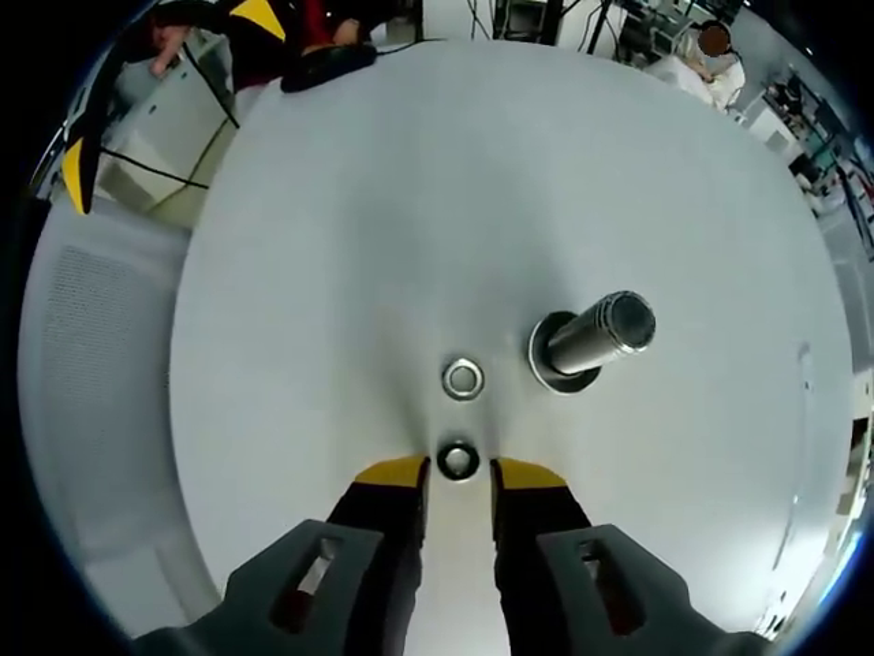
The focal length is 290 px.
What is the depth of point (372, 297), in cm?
14.1
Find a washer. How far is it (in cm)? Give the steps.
Position in the image: (458, 461)
Endpoints: (437, 461), (480, 461)
Size in the image = 480 - 437 = 43 px
True size ≈ 1.9 cm
Depth = focal length × true size / size in the image = 290 × 1.9 / 43 = 12.8 cm
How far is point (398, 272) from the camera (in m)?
0.143
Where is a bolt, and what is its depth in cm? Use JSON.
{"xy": [594, 340], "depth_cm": 7.8}
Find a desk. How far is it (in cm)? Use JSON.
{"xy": [316, 246], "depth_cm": 14.8}
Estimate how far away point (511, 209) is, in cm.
15.1
